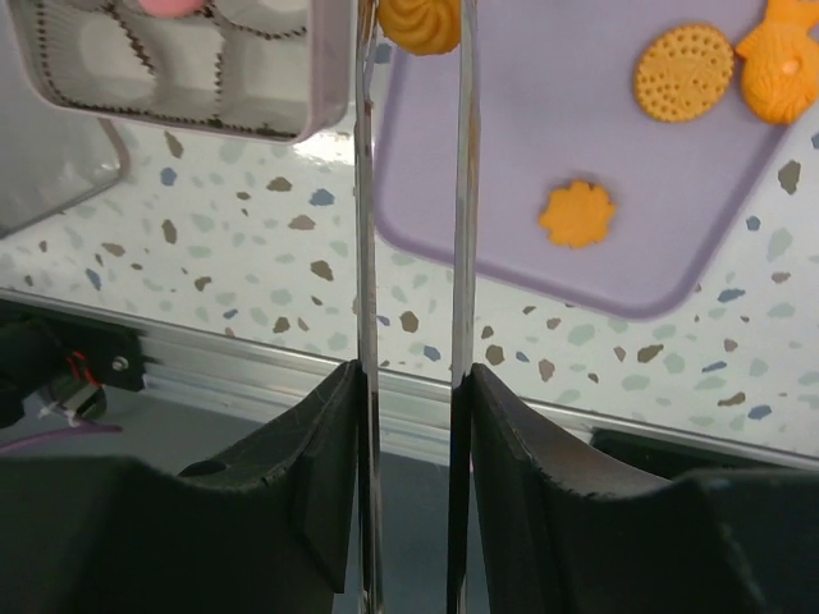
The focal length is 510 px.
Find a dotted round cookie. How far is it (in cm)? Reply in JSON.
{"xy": [683, 73], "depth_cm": 26.2}
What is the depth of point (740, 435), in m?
0.382
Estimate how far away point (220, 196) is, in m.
0.372
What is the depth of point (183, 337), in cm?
44.8
